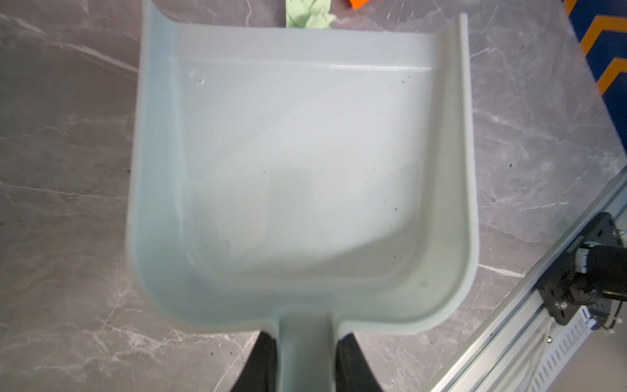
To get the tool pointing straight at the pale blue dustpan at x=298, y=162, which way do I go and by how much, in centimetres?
Approximately 0.2 centimetres to the left and 5.4 centimetres up.
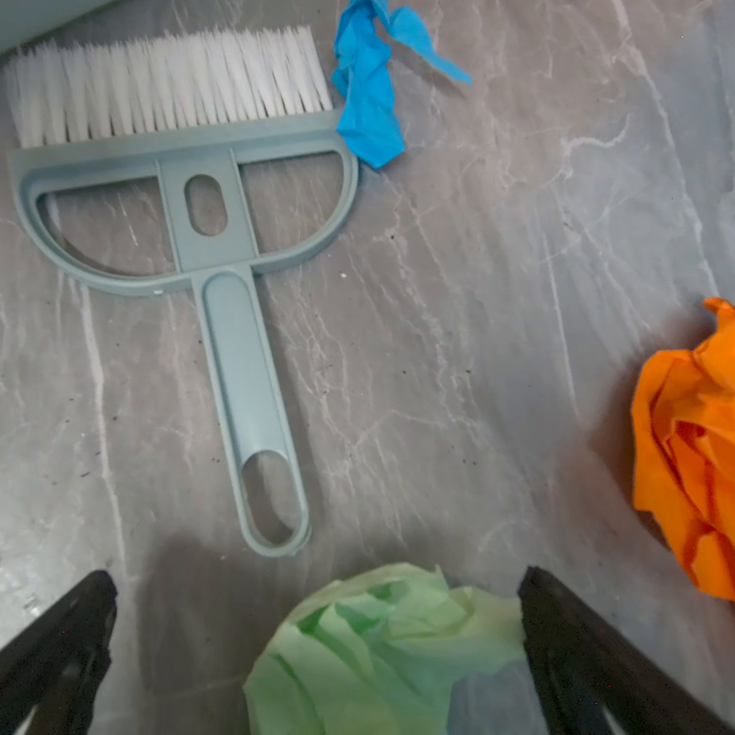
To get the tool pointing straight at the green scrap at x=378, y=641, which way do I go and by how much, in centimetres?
Approximately 1.6 centimetres to the right and 1.5 centimetres down.
